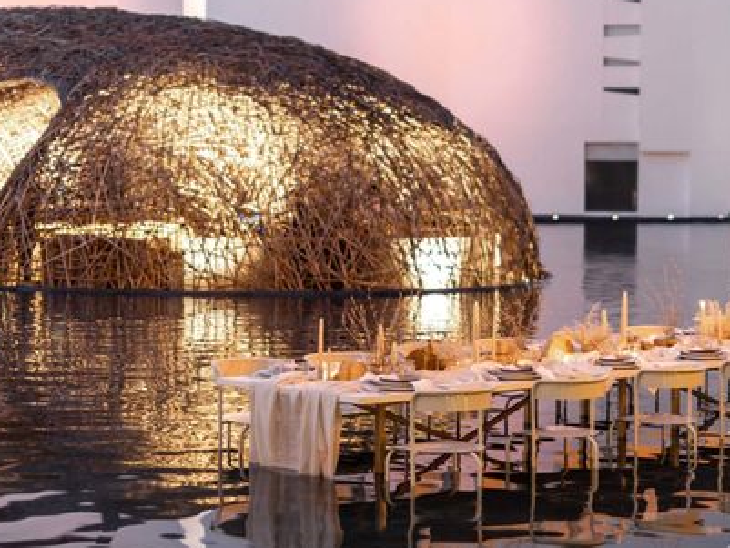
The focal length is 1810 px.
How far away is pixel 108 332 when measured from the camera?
16.2 m

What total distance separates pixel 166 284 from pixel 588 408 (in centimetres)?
1138

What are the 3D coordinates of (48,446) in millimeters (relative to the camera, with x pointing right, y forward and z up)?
(-1708, 9847, -934)

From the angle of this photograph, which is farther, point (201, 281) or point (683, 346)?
point (201, 281)

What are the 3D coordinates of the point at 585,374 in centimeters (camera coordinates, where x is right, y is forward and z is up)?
(110, 902, -50)

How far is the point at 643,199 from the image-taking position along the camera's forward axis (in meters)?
48.3

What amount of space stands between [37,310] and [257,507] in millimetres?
10763

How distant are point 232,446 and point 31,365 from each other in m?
4.28

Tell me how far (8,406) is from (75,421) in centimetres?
81

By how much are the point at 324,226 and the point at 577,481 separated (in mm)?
12075

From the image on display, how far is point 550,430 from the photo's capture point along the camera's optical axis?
8.90 metres

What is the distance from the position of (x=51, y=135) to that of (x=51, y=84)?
1627mm

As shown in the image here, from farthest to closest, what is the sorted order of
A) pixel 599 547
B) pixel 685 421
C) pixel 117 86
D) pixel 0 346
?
1. pixel 117 86
2. pixel 0 346
3. pixel 685 421
4. pixel 599 547

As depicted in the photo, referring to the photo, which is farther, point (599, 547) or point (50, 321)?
point (50, 321)

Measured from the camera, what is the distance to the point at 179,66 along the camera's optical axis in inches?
857

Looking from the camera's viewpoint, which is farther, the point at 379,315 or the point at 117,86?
the point at 117,86

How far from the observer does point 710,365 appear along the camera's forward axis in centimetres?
958

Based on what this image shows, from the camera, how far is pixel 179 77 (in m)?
21.6

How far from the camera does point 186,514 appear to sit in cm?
798

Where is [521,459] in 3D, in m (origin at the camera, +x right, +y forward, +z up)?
(0.84, 9.63, -0.99)

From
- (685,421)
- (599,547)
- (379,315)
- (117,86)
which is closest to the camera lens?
(599,547)

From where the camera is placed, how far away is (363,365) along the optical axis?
9.03 m

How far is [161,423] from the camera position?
1068 centimetres
